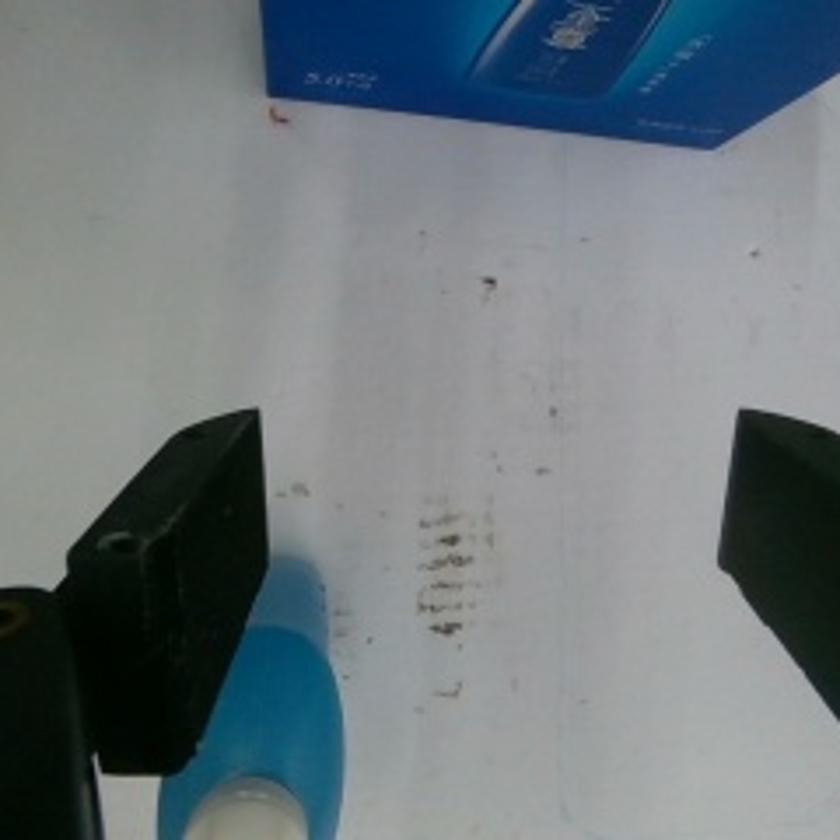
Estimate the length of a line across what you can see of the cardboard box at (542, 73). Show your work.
Real size ≈ 25.4 cm
Edges: (267, 73), (838, 73)
Size in pixels = 838 − 267 = 571 px
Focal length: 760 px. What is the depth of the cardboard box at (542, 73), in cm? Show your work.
Distance from the camera = focal length × real size / size in pixels = 760 × 25.4 / 571 = 33.8 cm
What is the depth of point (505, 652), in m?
0.40
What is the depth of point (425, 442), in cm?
39.1
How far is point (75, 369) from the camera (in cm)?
36.5
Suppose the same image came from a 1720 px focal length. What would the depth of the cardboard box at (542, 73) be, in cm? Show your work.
Distance from the camera = focal length × real size / size in pixels = 1720 × 25.4 / 571 = 76.5 cm
